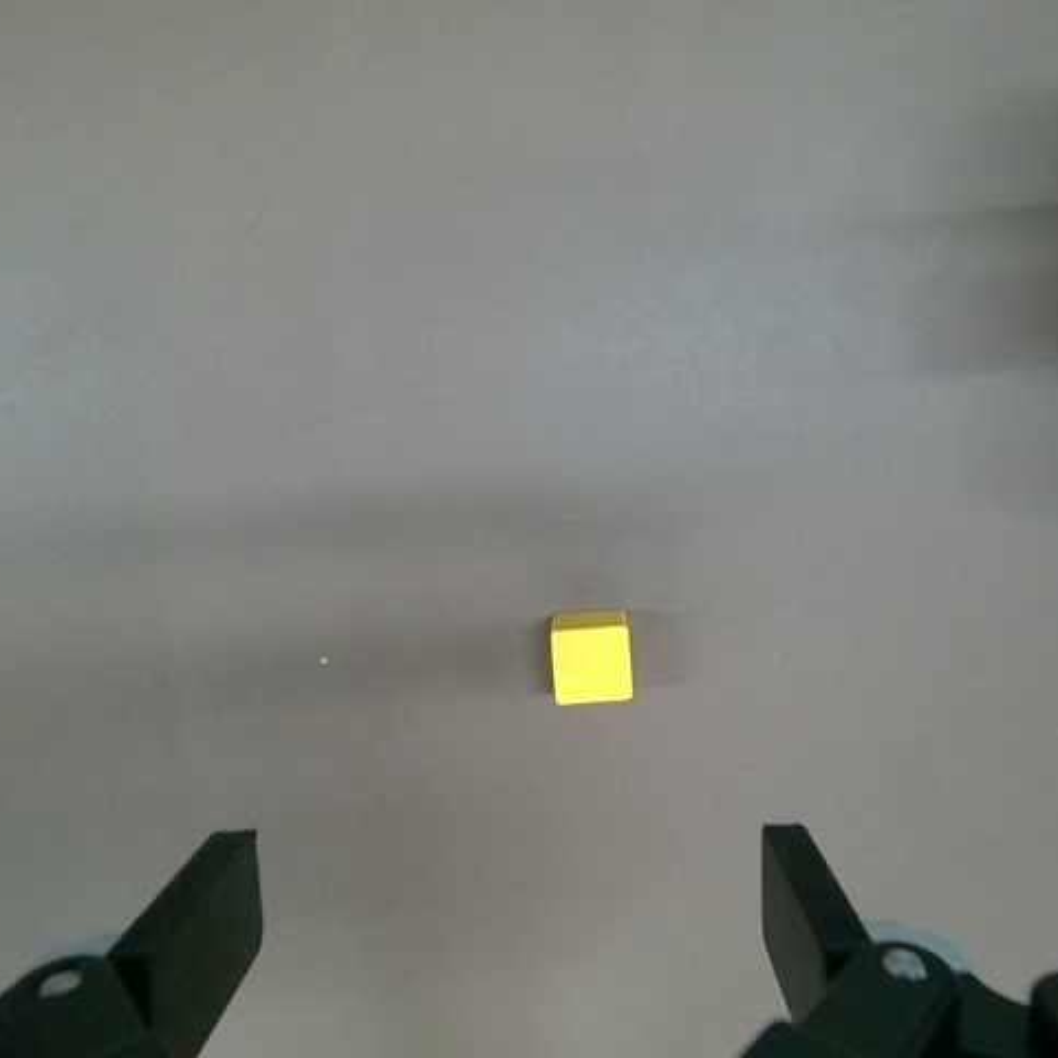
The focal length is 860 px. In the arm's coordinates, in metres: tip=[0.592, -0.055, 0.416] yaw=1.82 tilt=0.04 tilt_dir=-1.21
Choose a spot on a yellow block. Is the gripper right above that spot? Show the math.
Yellow block: at (589, 640)
Where the gripper would land: (569, 546)
Error right in the image ≈ 0.014 m
Error up in the image ≈ -0.054 m
Image right, in the arm's axes = (cos(yaw), sin(yaw)) = (cos(1.82), sin(1.82)) = (-0.247, 0.969)
Image up, in the arm's axes = (-sin(yaw), cos(yaw)) = (-0.969, -0.247)
Move = error right × image right + error up × image up = 0.014 × (-0.247, 0.969) + (-0.054) × (-0.969, -0.247) = (0.049, 0.027) m
Goal = tip + move = (0.592, -0.055) + (0.049, 0.027) = (0.641, -0.028) m
Distance to move = √(0.049² + 0.027²) = 0.056 m
Lined up (within 0.02 m)? 0.056 ≥ 0.02, so no
